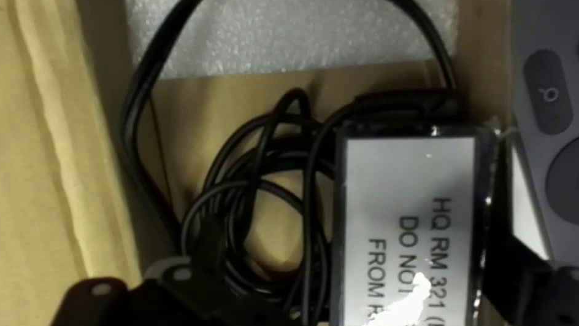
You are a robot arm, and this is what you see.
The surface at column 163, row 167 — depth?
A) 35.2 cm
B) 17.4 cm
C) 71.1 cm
B
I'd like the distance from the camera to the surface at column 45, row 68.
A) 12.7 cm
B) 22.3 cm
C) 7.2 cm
A
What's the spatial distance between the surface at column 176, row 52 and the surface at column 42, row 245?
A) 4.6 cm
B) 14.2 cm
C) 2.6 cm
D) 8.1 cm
D
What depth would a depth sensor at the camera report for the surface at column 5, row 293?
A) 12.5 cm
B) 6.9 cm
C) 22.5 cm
A
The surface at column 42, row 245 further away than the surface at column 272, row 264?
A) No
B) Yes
A
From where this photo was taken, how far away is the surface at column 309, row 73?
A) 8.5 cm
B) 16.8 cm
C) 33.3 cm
B
